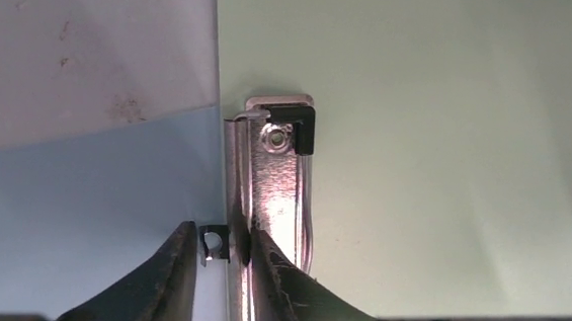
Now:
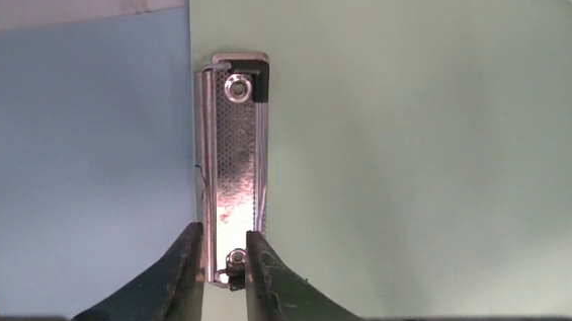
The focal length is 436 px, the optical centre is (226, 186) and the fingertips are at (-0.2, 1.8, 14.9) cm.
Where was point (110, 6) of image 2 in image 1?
[99, 116]
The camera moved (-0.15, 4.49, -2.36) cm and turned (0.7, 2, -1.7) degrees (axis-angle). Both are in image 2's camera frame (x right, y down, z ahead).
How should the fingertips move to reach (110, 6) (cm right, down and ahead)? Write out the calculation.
Same point in image 1: (99, 116)
Lens distortion: small
Corrected for the turn = (99, 116) rotated by (-0.7, -2, 1.7) degrees = (85, 117)
Parallax in y = 117 − 6 = 111 px
Pixels from centre = 117 − 186 = -69 px
Depth = (focal length × move down − pixels from centre × move ahead) ÷ parallax = (436 × 4.49 − (-69) × (-2.36)) ÷ 111 = (1957.64 − 162.84) ÷ 111 = 1794.8 ÷ 111 = 16.2 cm
Right of the camera = (x − centre x) × depth ÷ focal length = (110 − 226) × 16.2 ÷ 436 = -4.3 cm
Down from the camera = (y − centre y) × depth ÷ focal length = (6 − 186) × 16.2 ÷ 436 = -6.7 cm
From the fingertips = (right, down, depth) − fingertips = (-4.3, -6.7, 16.2) − (-0.2, 1.8, 14.9) = (-4.1, -8.5, 1.3) cm
Between the fingers? no
